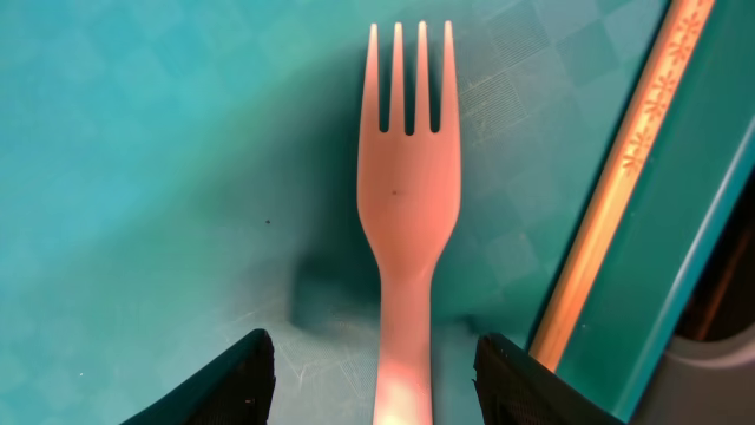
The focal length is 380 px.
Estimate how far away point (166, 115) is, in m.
0.101
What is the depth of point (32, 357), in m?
0.116
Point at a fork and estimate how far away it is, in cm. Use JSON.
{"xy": [409, 164], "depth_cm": 9.3}
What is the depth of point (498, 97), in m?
0.095
